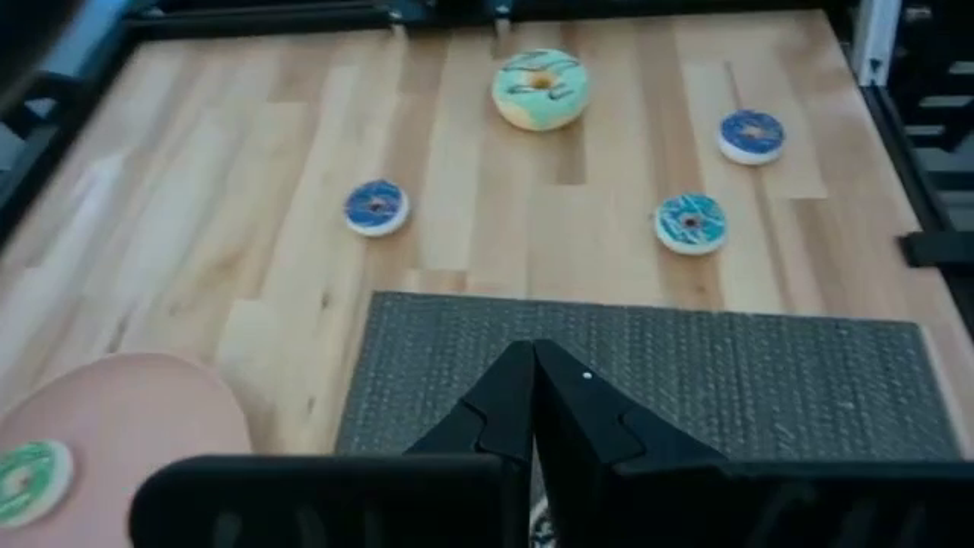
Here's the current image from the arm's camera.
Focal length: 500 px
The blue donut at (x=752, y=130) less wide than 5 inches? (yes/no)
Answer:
yes
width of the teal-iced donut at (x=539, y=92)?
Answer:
about 3.2 inches
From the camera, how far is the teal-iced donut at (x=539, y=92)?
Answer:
about 16.0 inches
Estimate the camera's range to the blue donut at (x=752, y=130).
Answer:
about 15.0 inches
